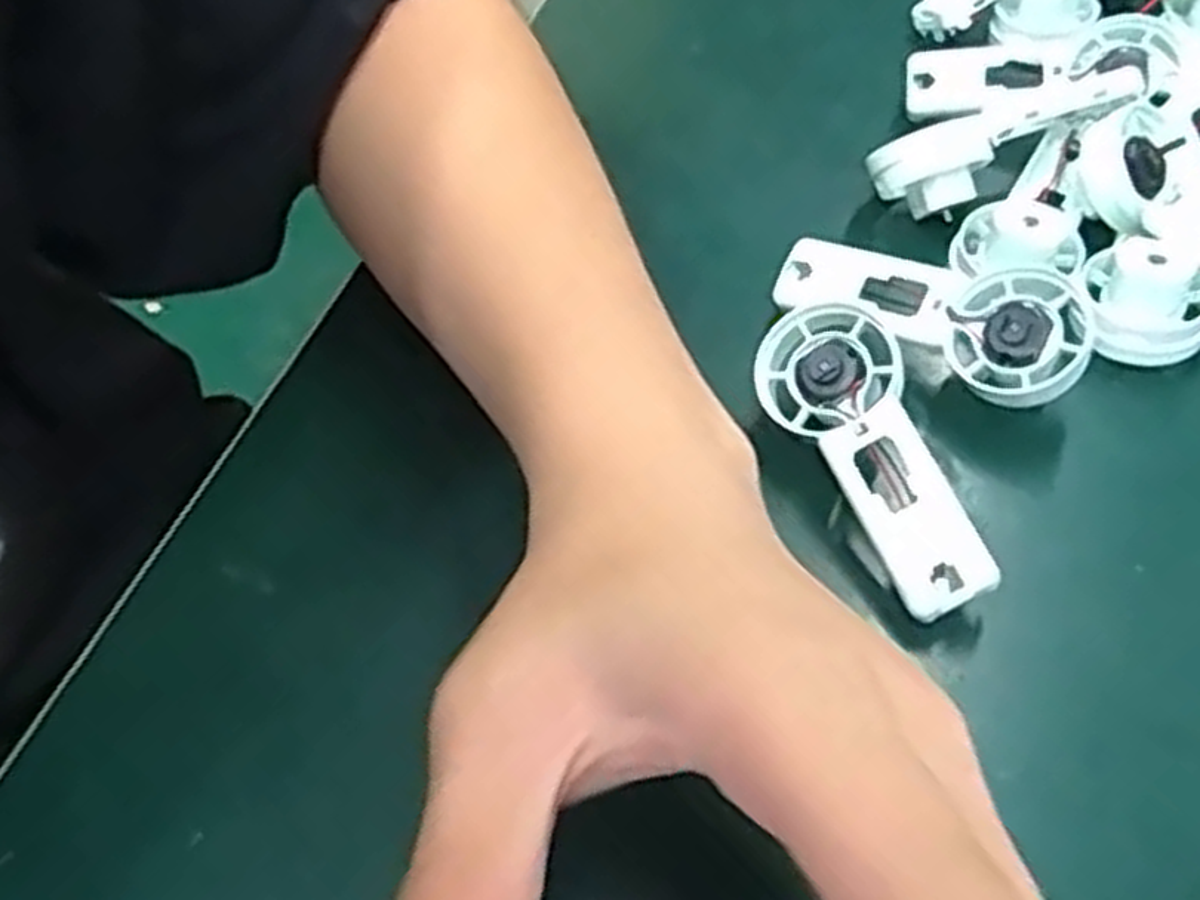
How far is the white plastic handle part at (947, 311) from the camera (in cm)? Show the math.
Edge pixels: (772, 299), (1094, 341)
True size ≈ 9.7 cm
Size in the image = √((1094 - 772)² + (341 - 299)²) = 325 px
Focal length ≈ 1130 px
Depth = focal length · true size / size in the image = 1130 · 9.7 / 325 = 33.7 cm
